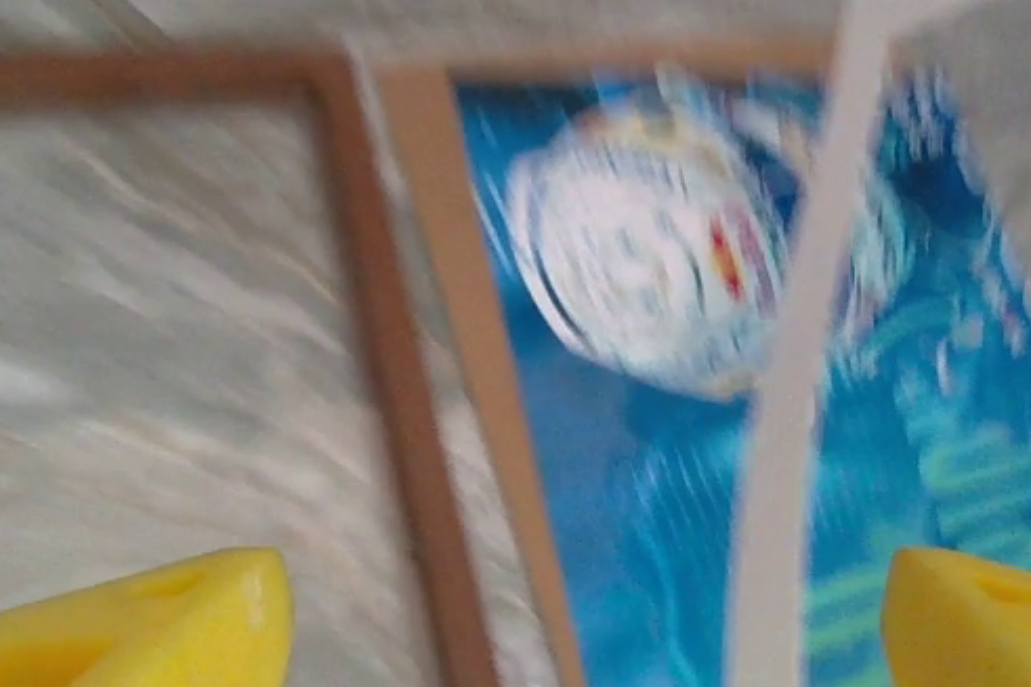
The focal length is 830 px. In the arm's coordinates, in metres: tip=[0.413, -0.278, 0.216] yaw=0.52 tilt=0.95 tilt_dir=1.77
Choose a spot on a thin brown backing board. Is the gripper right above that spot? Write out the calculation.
Thin brown backing board: at (481, 389)
Spot straight below the gripper: (338, 641)
Gap right in the image ≈ 0.042 m
Gap up in the image ≈ 0.087 m
Image right, in the arm's axes = (cos(yaw), sin(yaw)) = (cos(0.52), sin(0.52)) = (0.868, 0.497)
Image up, in the arm's axes = (-sin(yaw), cos(yaw)) = (-0.497, 0.868)
Move = gap right · image right + gap up · image up = 0.042 · (0.868, 0.497) + 0.087 · (-0.497, 0.868) = (-0.007, 0.096) m
Target = tip + move = (0.413, -0.278) + (-0.007, 0.096) = (0.406, -0.182) m
Length of the move = √((-0.007)² + 0.096²) = 0.096 m
Lined up (within 0.02 m)? 0.096 ≥ 0.02, so no
